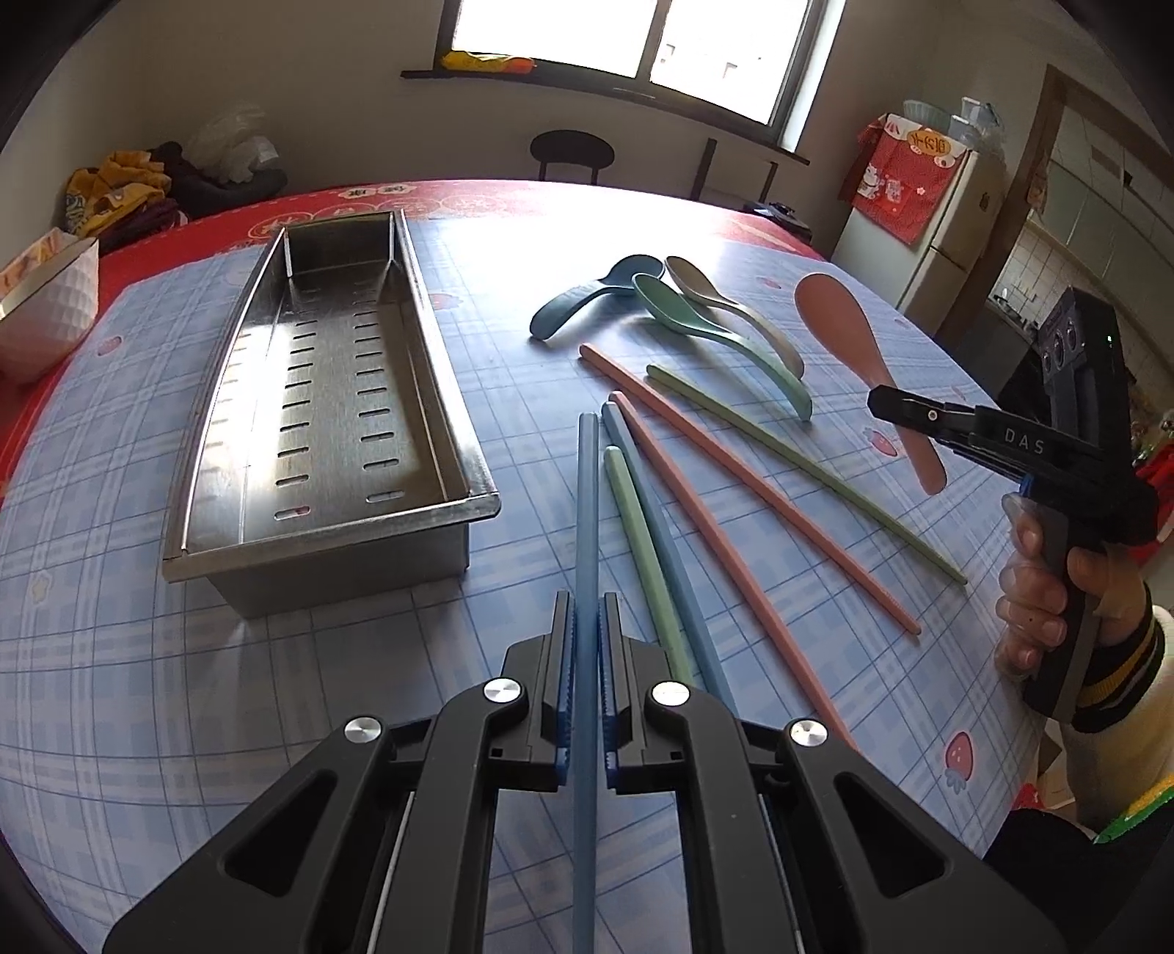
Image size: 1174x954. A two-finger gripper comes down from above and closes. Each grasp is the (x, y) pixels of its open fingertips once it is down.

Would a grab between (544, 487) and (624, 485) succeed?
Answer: Yes

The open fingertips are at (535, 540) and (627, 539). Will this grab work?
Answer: Yes

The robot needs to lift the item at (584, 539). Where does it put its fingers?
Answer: [[539, 474], [631, 500]]

